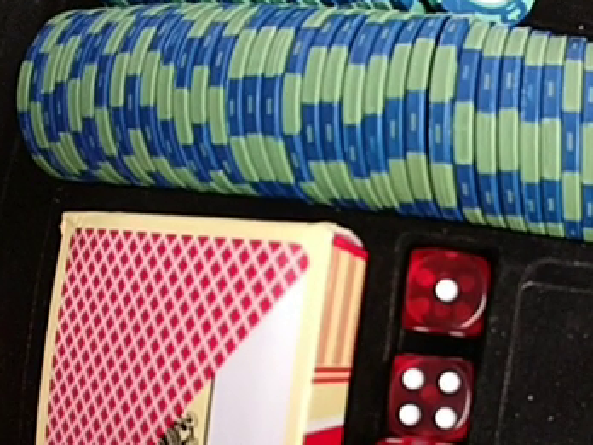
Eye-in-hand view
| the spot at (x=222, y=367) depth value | 9.9 cm |
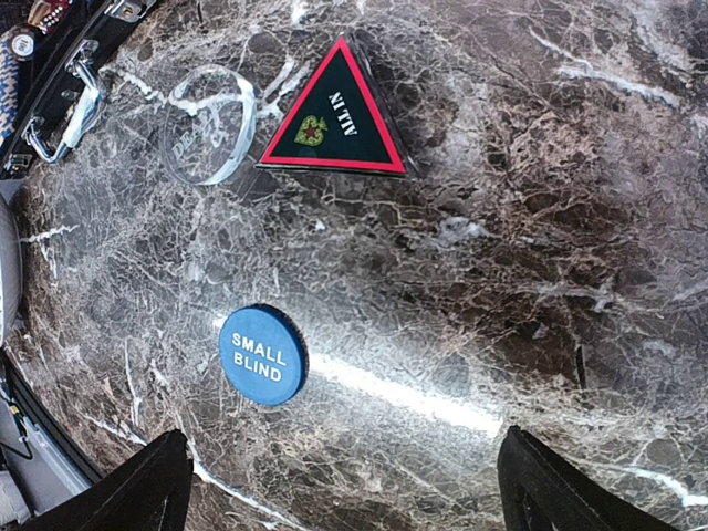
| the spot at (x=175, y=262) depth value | 19.2 cm |
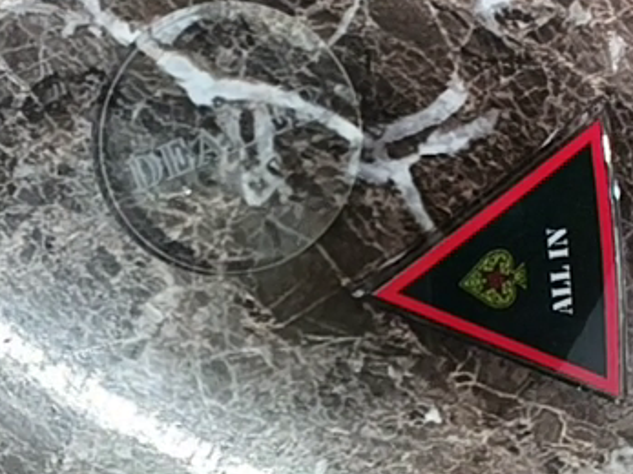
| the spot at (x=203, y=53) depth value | 13.5 cm |
